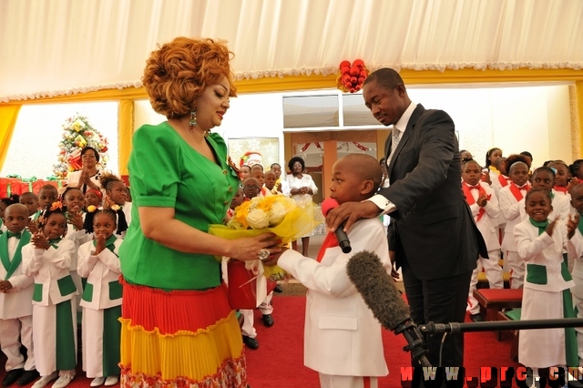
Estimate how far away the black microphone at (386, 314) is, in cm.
120.6
